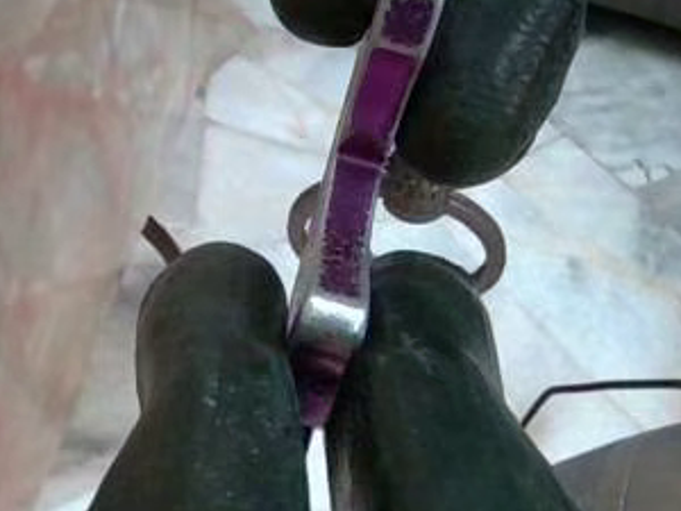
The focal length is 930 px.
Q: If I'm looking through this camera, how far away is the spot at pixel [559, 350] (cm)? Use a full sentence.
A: The camera is separated from the spot at pixel [559, 350] by 106.2 centimeters.
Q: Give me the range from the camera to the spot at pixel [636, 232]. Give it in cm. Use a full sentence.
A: The estimated depth of the spot at pixel [636, 232] from the camera is 121.2 centimeters.
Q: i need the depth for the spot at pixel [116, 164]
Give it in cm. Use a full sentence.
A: The range from the camera to the spot at pixel [116, 164] is 61.9 centimeters.
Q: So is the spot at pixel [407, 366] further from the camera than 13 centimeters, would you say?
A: No
